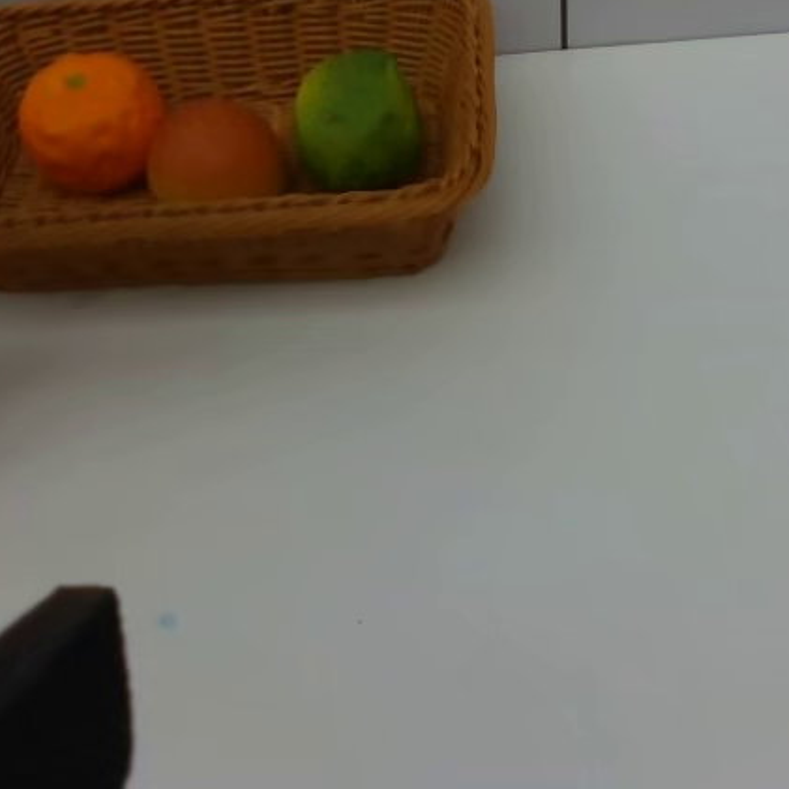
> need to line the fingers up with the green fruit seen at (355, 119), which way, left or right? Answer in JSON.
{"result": "left"}
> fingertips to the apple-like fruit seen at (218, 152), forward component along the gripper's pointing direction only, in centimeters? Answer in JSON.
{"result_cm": 43.0}
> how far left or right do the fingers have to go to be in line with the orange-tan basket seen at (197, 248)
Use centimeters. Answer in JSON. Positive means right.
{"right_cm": -12.1}
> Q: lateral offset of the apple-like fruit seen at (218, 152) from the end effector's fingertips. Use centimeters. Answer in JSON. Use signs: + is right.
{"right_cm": -11.5}
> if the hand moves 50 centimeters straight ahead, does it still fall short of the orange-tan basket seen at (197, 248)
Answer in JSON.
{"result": false}
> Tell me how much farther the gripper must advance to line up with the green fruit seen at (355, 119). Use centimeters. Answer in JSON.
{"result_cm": 43.2}
